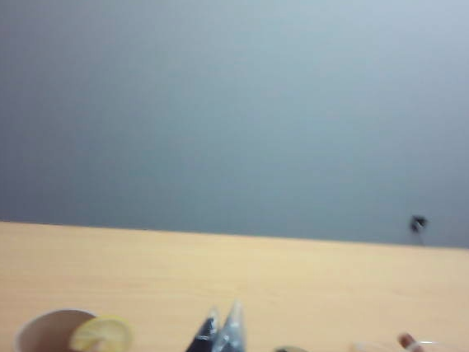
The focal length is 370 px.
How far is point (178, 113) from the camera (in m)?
1.72
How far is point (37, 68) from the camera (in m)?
1.53
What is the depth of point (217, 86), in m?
1.72
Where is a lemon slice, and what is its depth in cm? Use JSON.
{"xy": [109, 331], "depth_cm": 34.6}
